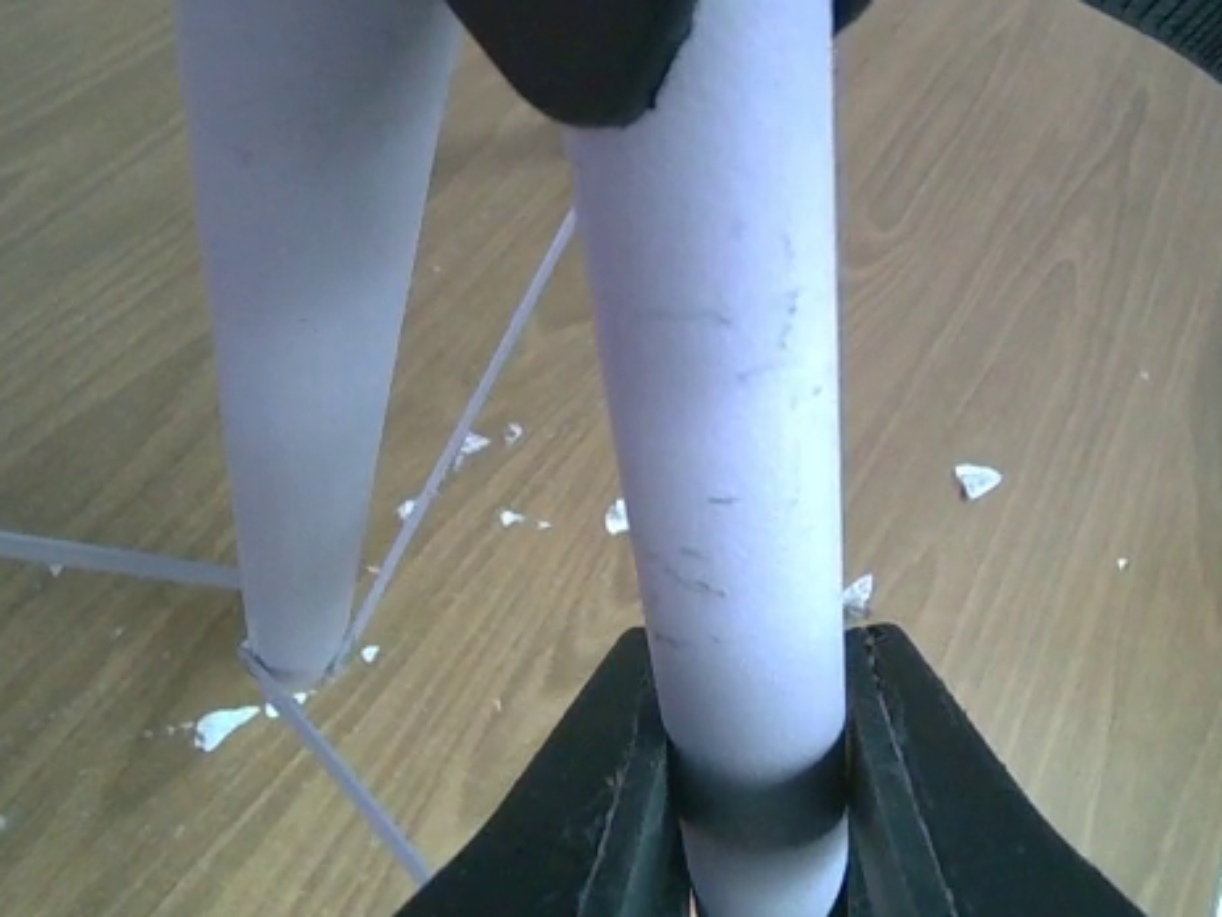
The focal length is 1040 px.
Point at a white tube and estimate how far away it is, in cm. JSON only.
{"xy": [701, 201], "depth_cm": 5.3}
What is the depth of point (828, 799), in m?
0.06
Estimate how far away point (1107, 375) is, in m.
0.40
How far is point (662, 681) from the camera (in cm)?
7.2
